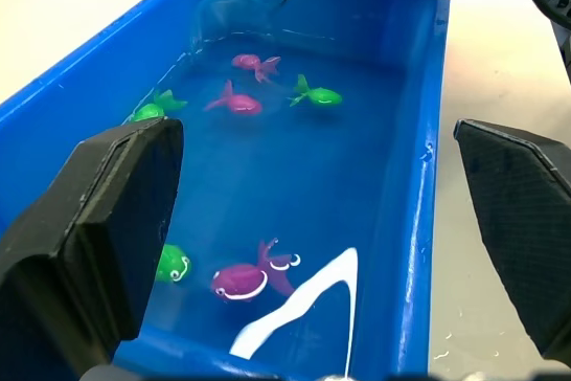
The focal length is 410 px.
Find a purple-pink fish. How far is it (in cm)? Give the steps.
Pixel: (252, 276)
Opposite edges: (213, 276), (296, 265)
Span in pixels = √((296 - 213)² + (276 - 265)²) = 84 px
True span ≈ 4.0 cm
Distance from the camera = focal length · true span / span in pixels = 410 · 4.0 / 84 = 19.5 cm
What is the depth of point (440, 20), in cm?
26.3
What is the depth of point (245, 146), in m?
0.27
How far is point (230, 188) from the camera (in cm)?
23.8
